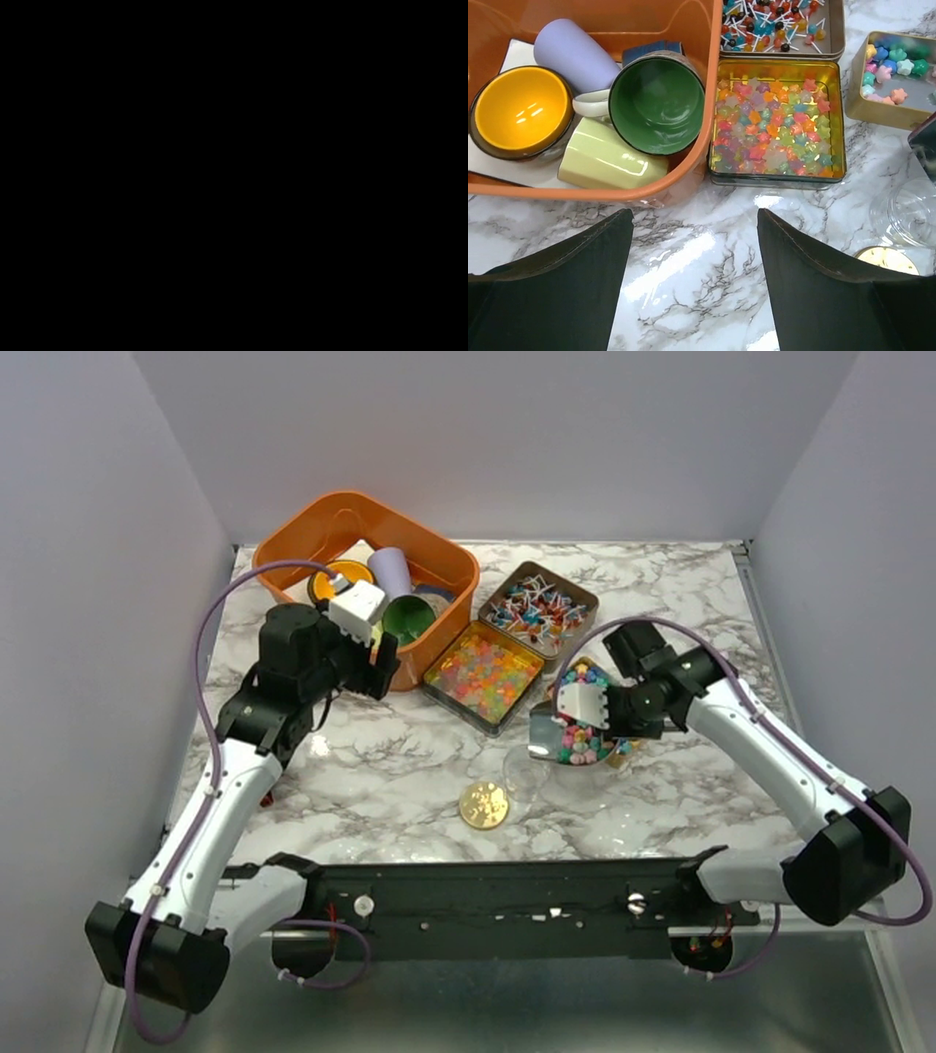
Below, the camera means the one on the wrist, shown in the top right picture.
The true width of the yellow bowl located at x=523, y=109 is 111 mm.
The gold disc located at x=885, y=258 sits 353 mm from the camera.
Relative to the camera, the gold tin located at x=775, y=179 sits at a depth of 356 mm.
